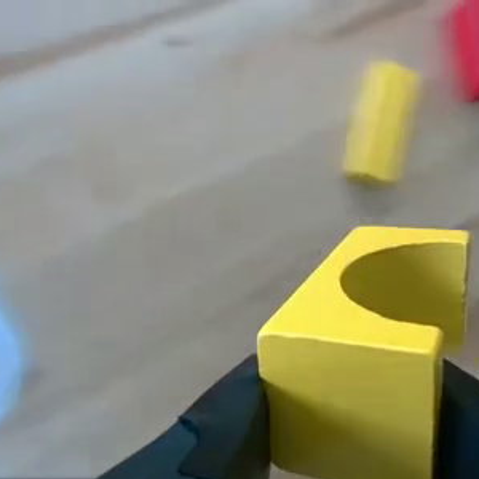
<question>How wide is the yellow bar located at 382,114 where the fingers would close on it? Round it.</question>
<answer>Around 3 cm.</answer>
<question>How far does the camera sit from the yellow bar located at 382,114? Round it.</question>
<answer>Around 30 cm.</answer>
